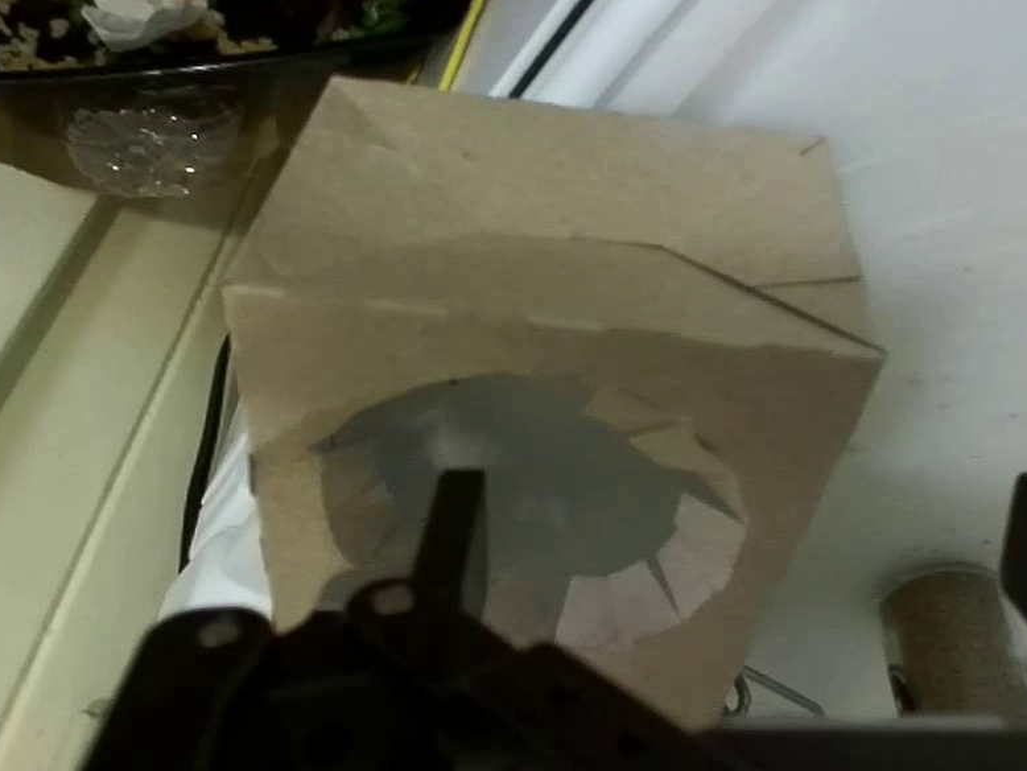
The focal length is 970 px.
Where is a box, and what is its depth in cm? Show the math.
Pixel: (545, 284)
Edge pixels: (226, 306), (837, 453)
Apparent span = sqrt((837 - 226)**2 + (453 - 306)**2) = 628 px
Actual span ~ 10.5 cm
Depth = focal length * actual span / apparent span = 970 * 10.5 / 628 = 16.2 cm
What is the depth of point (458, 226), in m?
0.173
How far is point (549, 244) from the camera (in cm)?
17.3
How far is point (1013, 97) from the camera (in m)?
0.203
